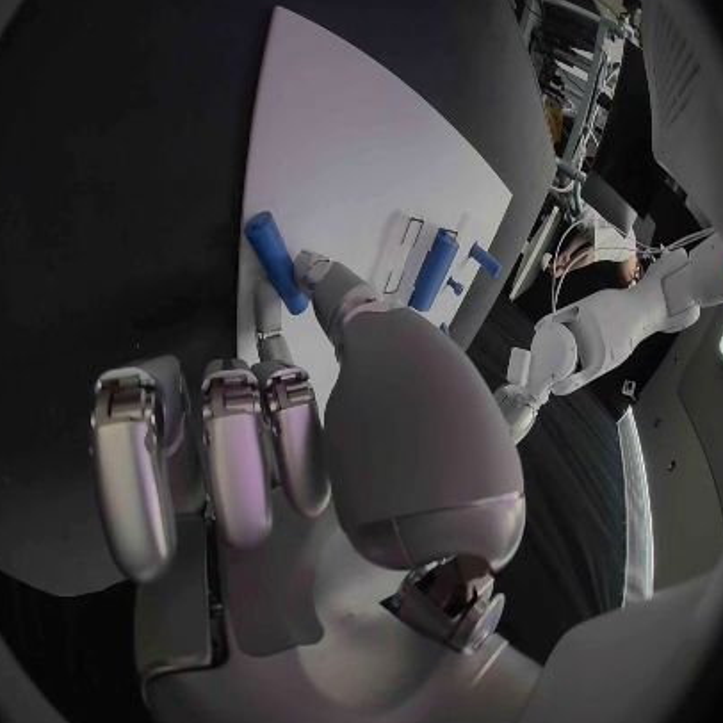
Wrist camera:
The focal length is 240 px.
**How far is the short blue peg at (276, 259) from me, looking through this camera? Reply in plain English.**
The short blue peg at (276, 259) lies at roughly 0.108 m from the camera.

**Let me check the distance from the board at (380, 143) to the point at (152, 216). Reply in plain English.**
The segment joining the board at (380, 143) and the point at (152, 216) has a length of 0.124 m.

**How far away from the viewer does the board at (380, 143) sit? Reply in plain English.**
The z-distance from the camera to the board at (380, 143) is 0.117 m.

